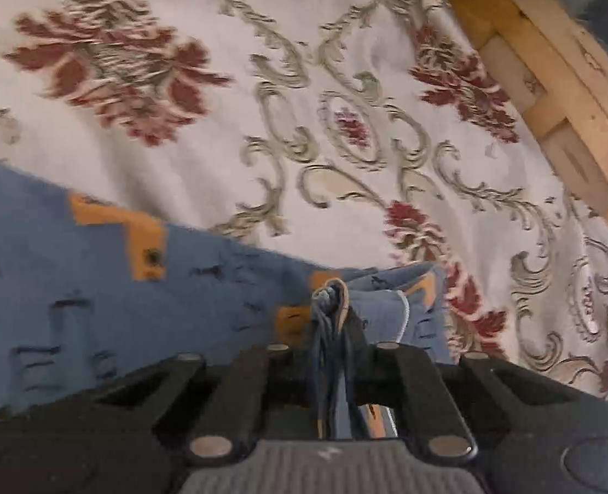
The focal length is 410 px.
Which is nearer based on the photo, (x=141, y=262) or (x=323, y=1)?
(x=141, y=262)

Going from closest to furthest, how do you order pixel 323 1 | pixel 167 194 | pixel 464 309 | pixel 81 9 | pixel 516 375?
1. pixel 516 375
2. pixel 167 194
3. pixel 81 9
4. pixel 464 309
5. pixel 323 1

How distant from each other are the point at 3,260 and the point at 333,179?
23.0cm

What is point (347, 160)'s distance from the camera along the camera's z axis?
0.321 metres

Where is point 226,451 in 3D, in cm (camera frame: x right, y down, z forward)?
(-1.4, 3.5, 6.3)

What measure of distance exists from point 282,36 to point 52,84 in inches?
9.28

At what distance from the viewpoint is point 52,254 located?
0.152 metres

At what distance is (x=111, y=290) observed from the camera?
162mm

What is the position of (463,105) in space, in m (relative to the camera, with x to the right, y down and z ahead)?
(0.174, -0.155, 0.403)

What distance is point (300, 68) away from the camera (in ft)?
1.144

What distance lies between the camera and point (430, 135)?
38.5cm

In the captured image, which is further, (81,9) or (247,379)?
(81,9)

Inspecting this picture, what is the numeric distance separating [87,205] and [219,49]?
198 mm

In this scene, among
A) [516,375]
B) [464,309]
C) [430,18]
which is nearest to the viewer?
[516,375]

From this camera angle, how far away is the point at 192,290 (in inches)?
7.10

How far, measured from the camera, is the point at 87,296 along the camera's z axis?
0.155 m

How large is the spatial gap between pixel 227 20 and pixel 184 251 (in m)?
0.252

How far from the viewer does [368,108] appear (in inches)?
14.85

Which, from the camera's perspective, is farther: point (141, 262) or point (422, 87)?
point (422, 87)

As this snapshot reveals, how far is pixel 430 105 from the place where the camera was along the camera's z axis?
396 millimetres

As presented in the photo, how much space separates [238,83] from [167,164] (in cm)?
10.8

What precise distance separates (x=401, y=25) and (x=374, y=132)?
6.90 inches

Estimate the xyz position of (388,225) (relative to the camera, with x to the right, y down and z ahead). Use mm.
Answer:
(63, -16, 299)
